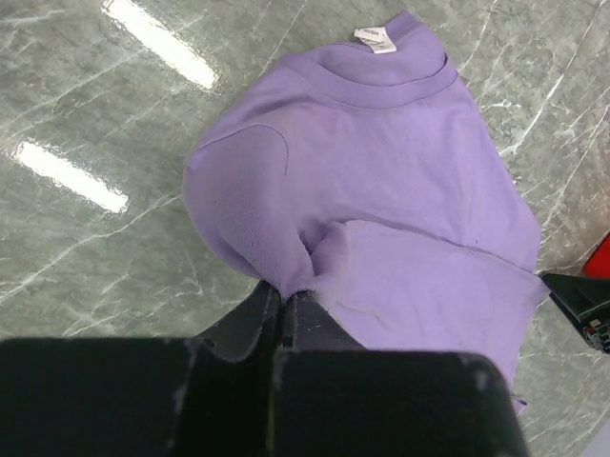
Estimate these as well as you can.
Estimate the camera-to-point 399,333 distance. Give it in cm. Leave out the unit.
44.2
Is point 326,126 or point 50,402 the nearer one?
point 50,402
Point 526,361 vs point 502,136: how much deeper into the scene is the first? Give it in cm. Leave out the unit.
15.1
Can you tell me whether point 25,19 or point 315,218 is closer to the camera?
point 25,19
